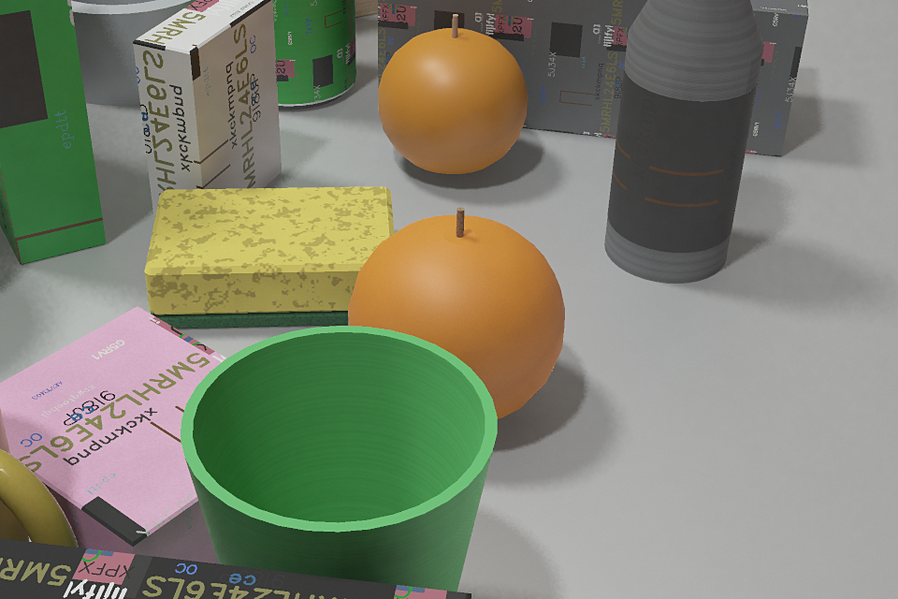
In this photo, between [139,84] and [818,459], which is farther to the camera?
[139,84]

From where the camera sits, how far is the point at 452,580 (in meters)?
0.340

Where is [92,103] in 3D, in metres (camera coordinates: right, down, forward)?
(-0.177, -0.097, 0.651)

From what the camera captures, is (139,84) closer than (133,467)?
No

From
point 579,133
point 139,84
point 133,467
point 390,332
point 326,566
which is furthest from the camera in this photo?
point 579,133

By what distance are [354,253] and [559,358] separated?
87 mm

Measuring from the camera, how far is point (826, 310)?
0.523 meters

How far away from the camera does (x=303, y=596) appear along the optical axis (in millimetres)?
298

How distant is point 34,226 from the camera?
1.728 feet

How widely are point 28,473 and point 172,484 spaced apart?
0.068m

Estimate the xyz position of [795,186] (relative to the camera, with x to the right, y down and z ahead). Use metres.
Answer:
(0.159, -0.052, 0.603)

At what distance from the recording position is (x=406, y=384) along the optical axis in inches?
14.34

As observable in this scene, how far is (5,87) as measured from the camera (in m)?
0.491

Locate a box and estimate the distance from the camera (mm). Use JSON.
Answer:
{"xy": [210, 97], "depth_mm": 526}

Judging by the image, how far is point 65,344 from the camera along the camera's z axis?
0.491 m

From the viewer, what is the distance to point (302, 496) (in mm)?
381

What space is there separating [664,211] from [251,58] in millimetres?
182

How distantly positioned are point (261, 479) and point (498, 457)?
104mm
